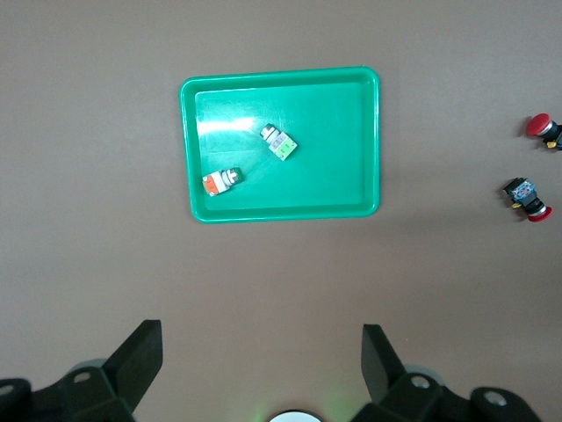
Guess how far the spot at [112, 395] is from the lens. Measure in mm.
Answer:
about 92 mm
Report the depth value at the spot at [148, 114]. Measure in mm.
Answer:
about 605 mm
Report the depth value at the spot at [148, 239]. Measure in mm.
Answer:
about 653 mm
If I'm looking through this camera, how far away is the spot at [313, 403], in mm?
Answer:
about 715 mm
